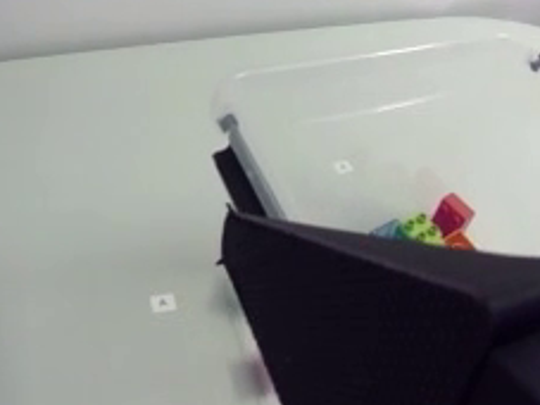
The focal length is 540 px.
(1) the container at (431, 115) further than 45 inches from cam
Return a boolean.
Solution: false
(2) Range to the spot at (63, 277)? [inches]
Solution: 15.8 inches
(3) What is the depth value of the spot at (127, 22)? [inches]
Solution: 25.2 inches
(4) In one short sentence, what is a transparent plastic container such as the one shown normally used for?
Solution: It is normally used for storing or holding items.
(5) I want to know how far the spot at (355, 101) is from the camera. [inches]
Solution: 14.3 inches
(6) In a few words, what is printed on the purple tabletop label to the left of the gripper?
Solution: The label is white, not purple; it bears a dark mark.
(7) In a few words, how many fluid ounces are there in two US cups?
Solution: Sixteen US fluid ounces.
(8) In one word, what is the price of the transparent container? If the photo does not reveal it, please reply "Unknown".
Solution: Unknown
